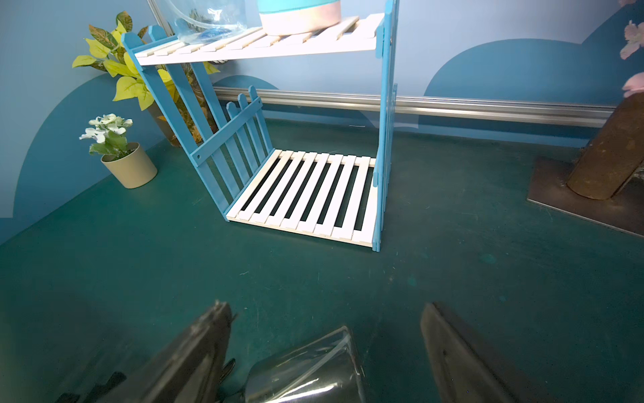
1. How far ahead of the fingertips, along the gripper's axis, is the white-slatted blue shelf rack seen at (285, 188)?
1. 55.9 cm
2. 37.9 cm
2
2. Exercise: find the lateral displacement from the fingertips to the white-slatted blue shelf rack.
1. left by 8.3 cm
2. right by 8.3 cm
1
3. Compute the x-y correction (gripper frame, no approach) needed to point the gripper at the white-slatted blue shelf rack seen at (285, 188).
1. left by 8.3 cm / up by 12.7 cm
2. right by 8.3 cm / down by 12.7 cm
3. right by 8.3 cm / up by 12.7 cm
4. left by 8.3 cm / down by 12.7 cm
4
